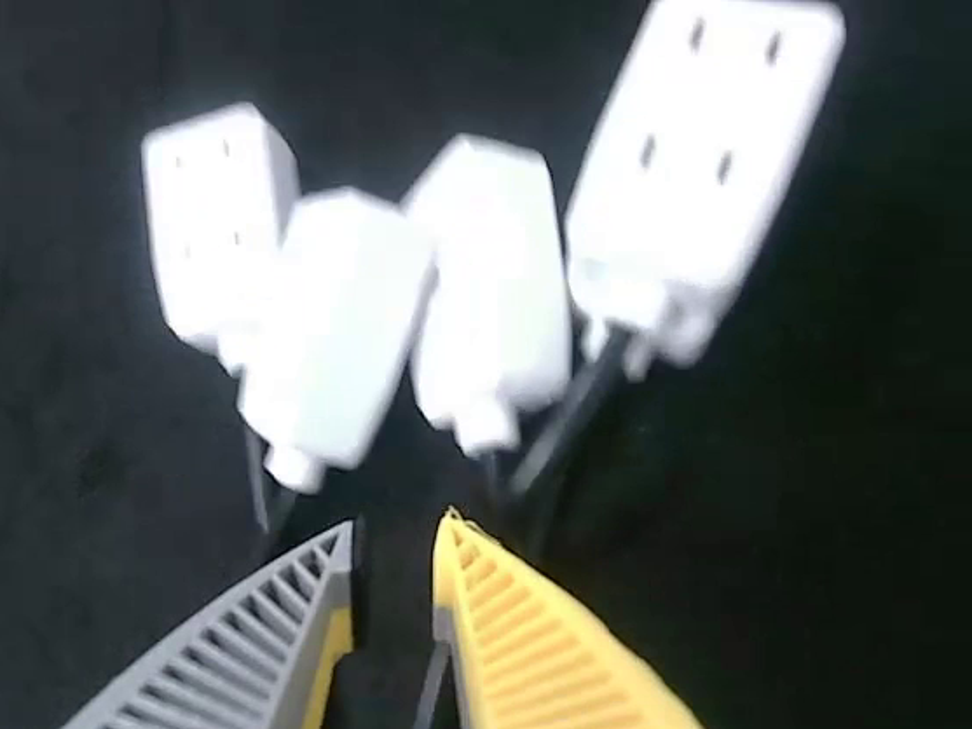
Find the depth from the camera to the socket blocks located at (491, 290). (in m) 0.143
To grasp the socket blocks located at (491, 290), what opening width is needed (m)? 0.025
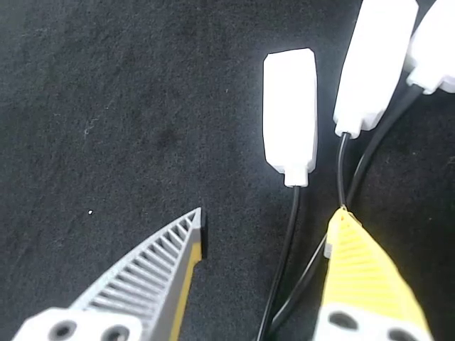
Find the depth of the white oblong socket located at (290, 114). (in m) 0.138
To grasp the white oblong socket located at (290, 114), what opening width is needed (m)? 0.022
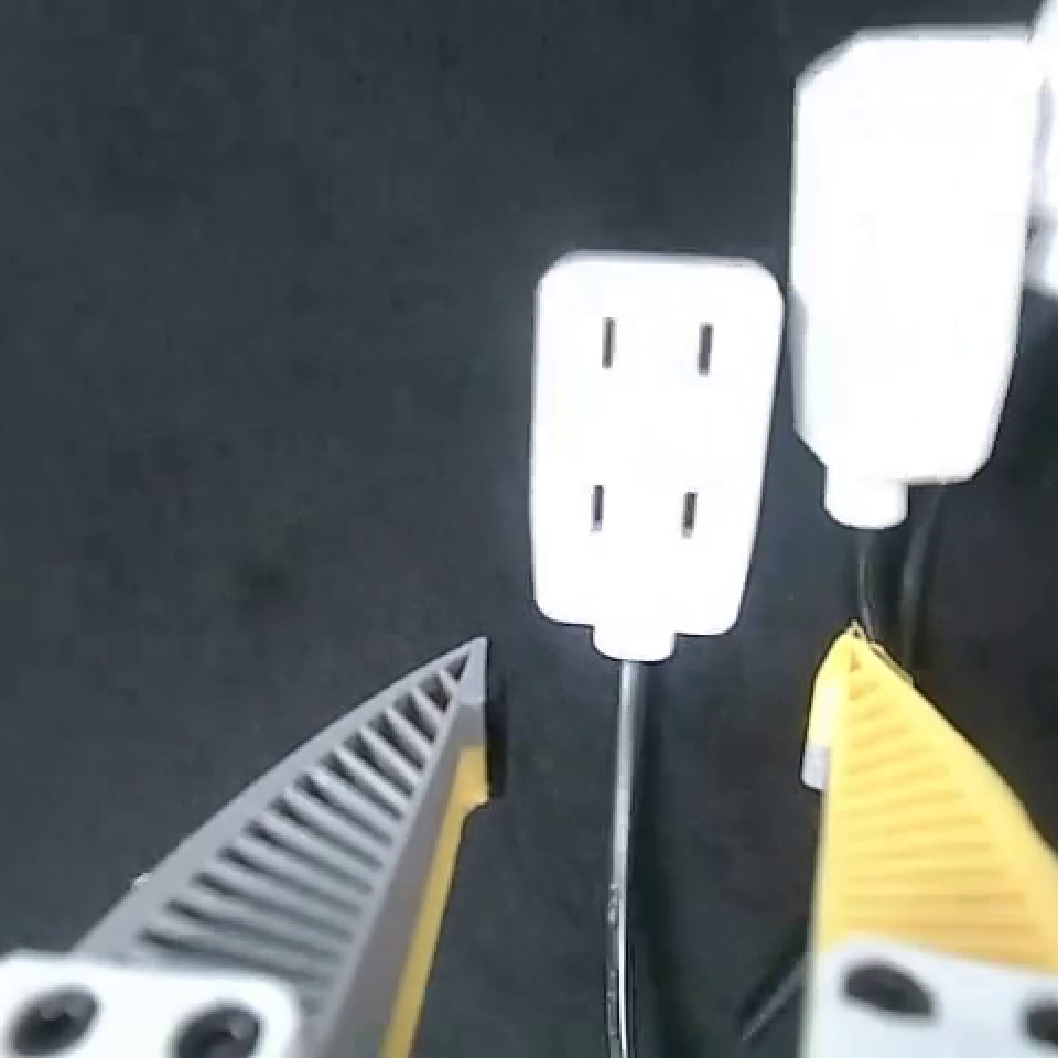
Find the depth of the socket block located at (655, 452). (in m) 0.122
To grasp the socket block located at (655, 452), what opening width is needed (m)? 0.028
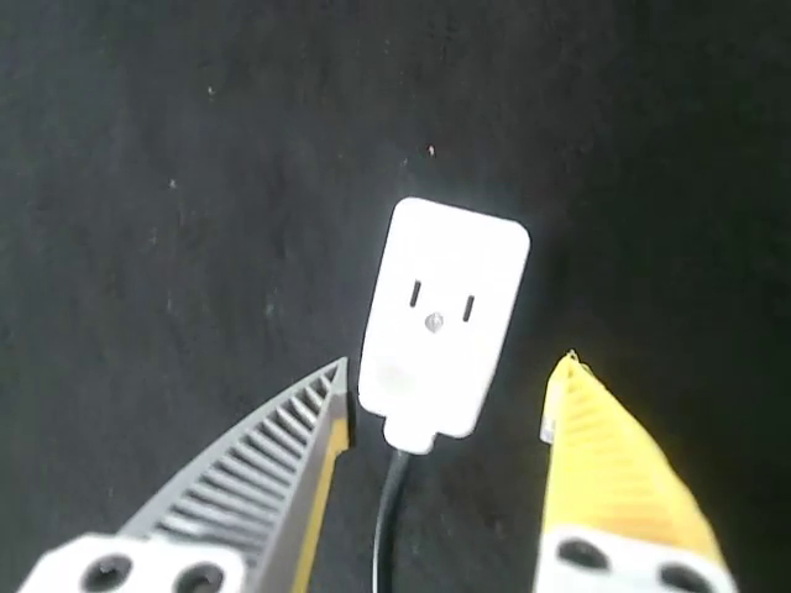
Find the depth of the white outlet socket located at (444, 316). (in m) 0.125
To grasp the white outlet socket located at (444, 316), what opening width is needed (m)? 0.031
